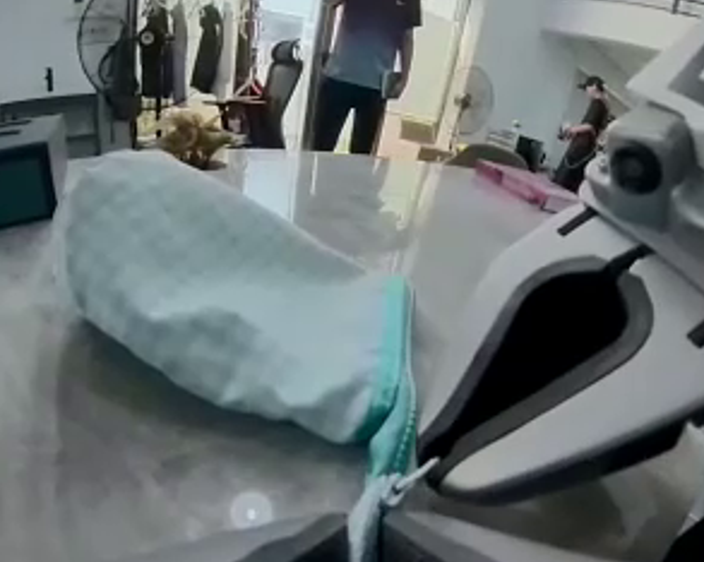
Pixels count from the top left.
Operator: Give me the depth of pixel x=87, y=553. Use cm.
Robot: I'd estimate 7.8 centimeters.
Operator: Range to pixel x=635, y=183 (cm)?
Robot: It's about 9.2 centimeters away.
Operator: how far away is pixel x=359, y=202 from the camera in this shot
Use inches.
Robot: It's 16.7 inches away.
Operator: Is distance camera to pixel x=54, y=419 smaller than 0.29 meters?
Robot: yes
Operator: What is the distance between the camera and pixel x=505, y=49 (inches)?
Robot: Depth: 146.5 inches.
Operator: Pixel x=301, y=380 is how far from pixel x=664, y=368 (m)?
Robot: Approximately 0.118 meters.
